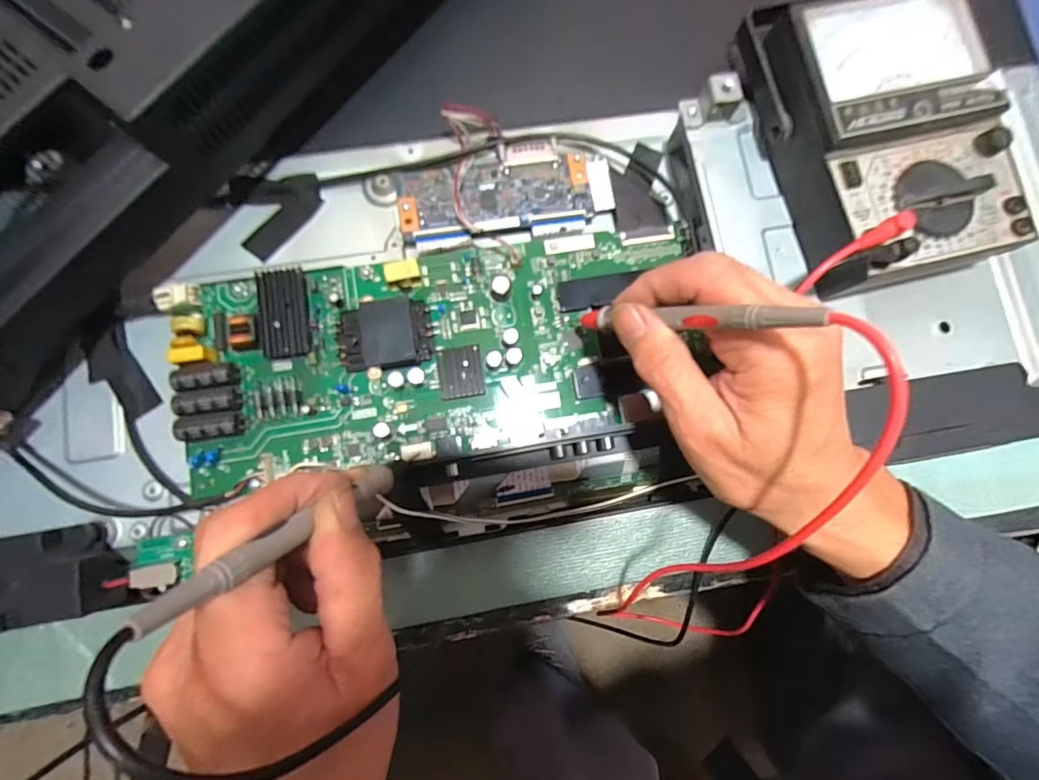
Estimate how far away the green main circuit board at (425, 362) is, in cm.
26.6
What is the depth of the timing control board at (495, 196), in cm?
28.6
